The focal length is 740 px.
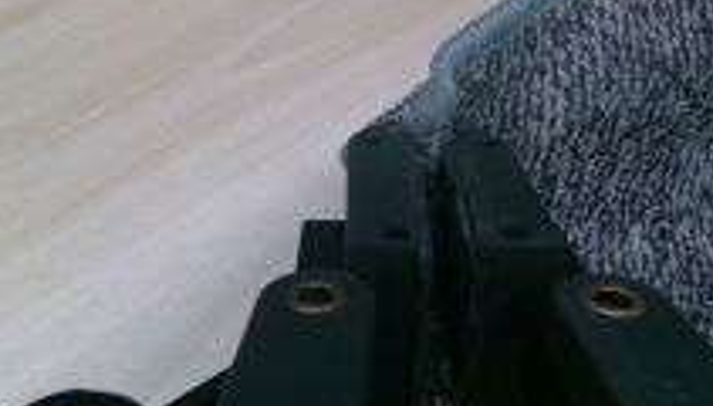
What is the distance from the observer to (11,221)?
18.8cm

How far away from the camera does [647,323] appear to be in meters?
0.069

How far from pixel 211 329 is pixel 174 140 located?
0.182 ft

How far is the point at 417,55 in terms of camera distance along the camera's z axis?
21.7 cm

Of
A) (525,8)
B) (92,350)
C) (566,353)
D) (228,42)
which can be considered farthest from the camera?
(228,42)

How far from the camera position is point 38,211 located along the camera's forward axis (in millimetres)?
189

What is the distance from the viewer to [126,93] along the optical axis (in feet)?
0.682

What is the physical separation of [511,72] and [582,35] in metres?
0.013

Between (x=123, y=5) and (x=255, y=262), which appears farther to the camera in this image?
(x=123, y=5)

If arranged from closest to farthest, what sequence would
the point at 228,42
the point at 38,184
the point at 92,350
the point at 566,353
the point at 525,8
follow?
the point at 566,353 < the point at 525,8 < the point at 92,350 < the point at 38,184 < the point at 228,42

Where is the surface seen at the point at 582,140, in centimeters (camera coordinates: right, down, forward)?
(3.7, -1.0, 11.9)

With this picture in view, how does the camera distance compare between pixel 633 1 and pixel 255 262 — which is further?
pixel 255 262

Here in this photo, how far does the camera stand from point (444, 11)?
0.739 ft

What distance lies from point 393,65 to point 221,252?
0.246 ft

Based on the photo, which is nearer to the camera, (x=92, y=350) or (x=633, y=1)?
(x=633, y=1)

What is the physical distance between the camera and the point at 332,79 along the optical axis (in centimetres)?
21.2

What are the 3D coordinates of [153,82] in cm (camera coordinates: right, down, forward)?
(-5.8, -3.5, 21.0)

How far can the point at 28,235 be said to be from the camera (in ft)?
0.610

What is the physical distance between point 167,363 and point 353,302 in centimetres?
11.1

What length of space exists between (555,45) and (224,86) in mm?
119

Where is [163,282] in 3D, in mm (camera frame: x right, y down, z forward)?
(-47, 19, 181)

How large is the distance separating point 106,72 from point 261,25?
48 mm

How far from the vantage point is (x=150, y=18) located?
0.222 meters
